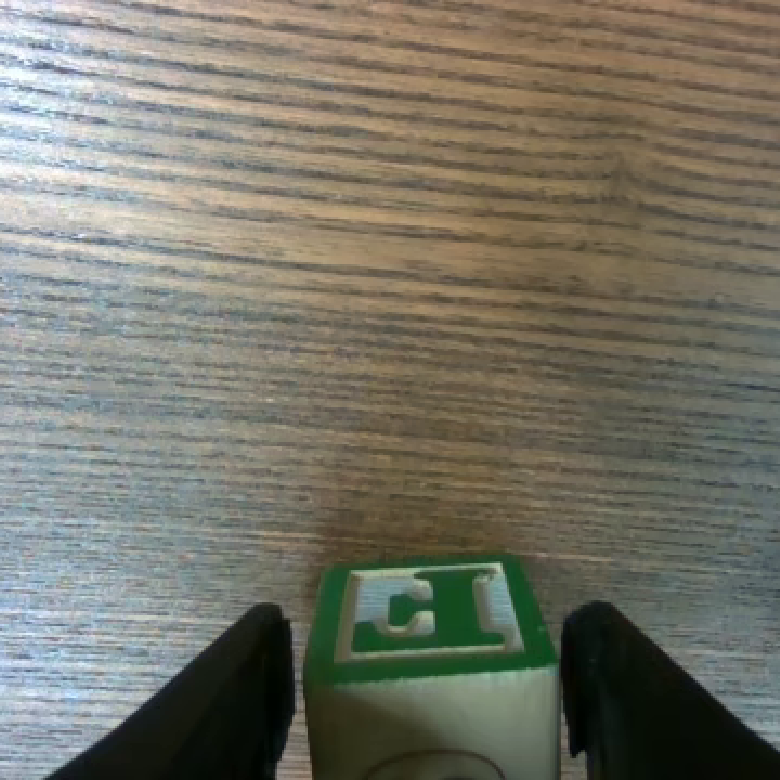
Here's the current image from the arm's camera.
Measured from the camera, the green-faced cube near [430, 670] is 8 cm away.
